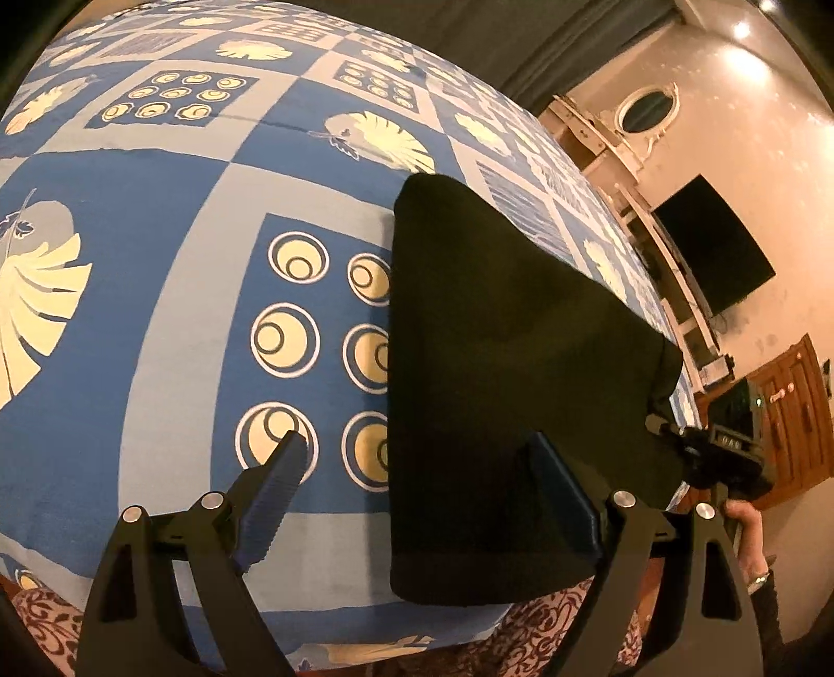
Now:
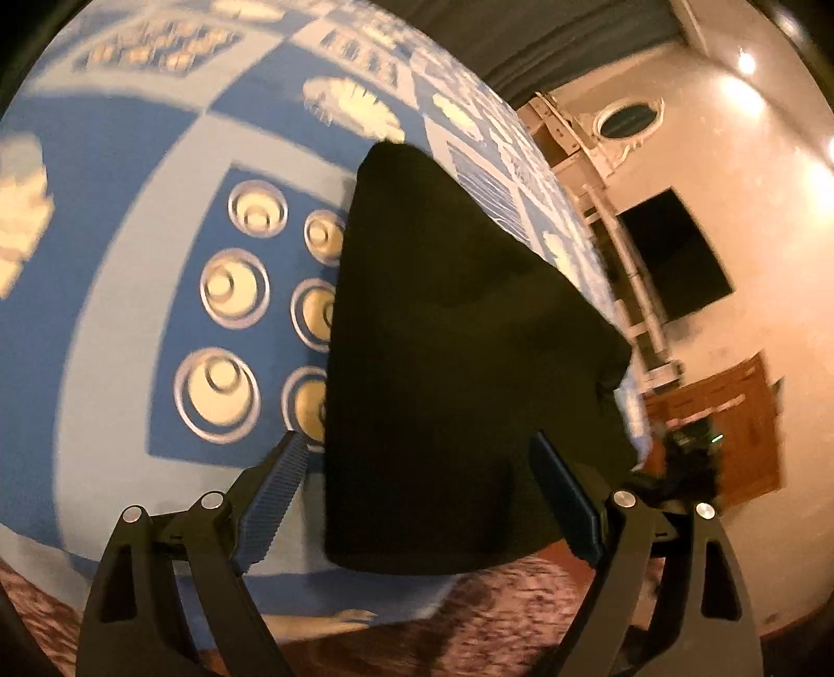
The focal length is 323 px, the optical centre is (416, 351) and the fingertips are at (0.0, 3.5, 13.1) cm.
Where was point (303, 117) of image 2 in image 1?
[330, 156]
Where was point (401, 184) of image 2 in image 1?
[438, 216]
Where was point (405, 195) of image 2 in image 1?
[444, 228]
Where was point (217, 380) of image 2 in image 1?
[276, 431]
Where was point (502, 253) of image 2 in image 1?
[545, 274]
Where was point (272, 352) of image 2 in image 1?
[328, 399]
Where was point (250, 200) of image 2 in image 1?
[290, 248]
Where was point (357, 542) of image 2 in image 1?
[414, 570]
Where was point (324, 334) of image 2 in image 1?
[379, 377]
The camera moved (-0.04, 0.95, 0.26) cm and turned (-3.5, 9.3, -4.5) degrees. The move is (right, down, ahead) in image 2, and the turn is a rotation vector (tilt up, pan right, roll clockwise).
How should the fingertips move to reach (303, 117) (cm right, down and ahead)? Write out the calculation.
Match in image 1: (330, 156)
Lens distortion: too large to triangulate
Depth ≈ 20.5 cm
Right of the camera ≈ -9.5 cm
Down from the camera ≈ -19.7 cm
From the fingertips = (right, down, depth) - fingertips = (-9.5, -19.7, 20.5) - (0.0, 3.5, 13.1) = (-9.5, -23.2, 7.4) cm
Between the fingers? no
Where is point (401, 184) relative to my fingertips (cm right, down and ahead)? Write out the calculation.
Match in image 1: (438, 216)
Lens distortion: too large to triangulate
Depth ≈ 18.6 cm
Right of the camera ≈ -1.0 cm
Down from the camera ≈ -10.7 cm
From the fingertips = (right, down, depth) - fingertips = (-1.0, -10.7, 18.6) - (0.0, 3.5, 13.1) = (-1.0, -14.2, 5.5) cm
Between the fingers? no
